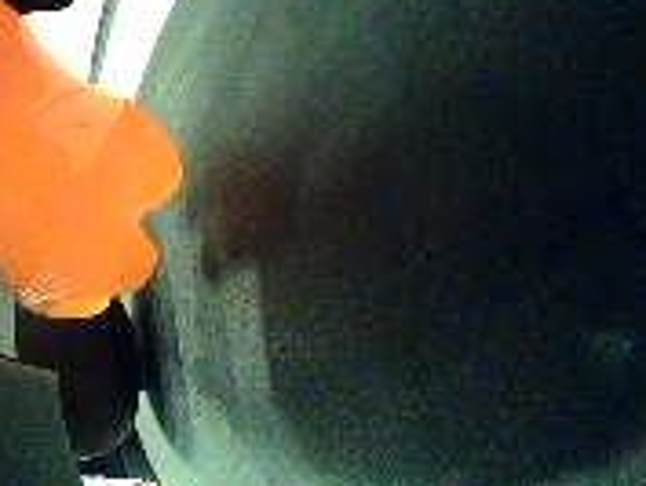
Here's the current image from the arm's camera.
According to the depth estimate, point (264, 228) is 3 in from the camera.
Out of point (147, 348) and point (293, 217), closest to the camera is point (293, 217).
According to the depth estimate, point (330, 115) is 2 in from the camera.
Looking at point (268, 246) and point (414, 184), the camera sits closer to point (414, 184).
